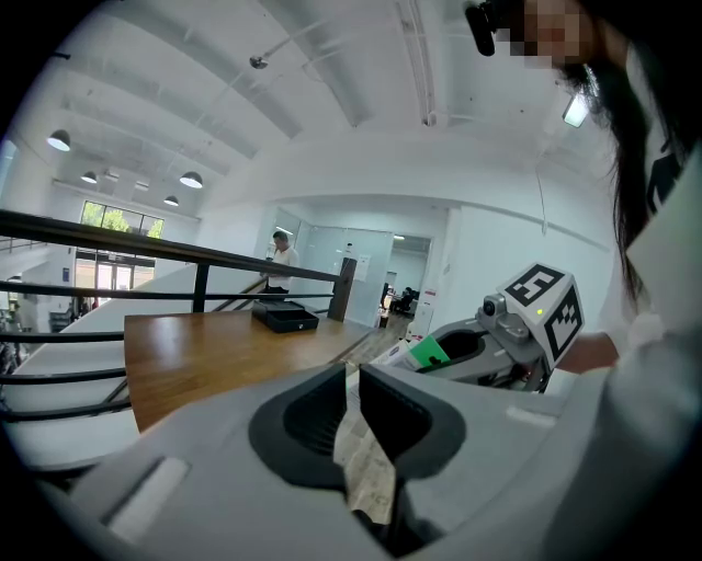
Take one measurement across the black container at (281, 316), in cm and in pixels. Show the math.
Real span ≈ 31.5 cm
Edge pixels: (255, 317), (317, 317)
Apparent span = 317 - 255 = 62 px
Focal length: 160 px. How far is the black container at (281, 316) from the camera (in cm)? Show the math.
Depth = focal length * real span / apparent span = 160 * 31.5 / 62 = 81.3 cm
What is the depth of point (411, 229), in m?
3.446
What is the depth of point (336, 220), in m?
4.127
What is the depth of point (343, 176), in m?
2.132
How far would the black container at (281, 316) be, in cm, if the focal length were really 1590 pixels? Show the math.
Depth = focal length * real span / apparent span = 1590 * 31.5 / 62 = 807.8 cm
